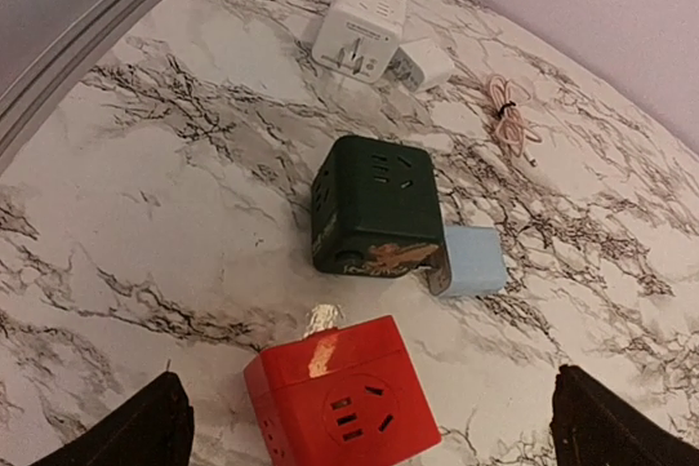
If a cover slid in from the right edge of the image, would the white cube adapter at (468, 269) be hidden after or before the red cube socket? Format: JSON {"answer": "before"}
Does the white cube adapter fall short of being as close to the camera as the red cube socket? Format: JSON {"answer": "yes"}
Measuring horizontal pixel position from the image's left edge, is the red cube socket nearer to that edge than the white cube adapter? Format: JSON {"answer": "yes"}
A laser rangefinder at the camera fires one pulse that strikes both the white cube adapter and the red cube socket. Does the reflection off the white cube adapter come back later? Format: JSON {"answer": "yes"}
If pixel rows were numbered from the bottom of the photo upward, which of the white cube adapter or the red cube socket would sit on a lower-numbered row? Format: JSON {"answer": "the red cube socket"}
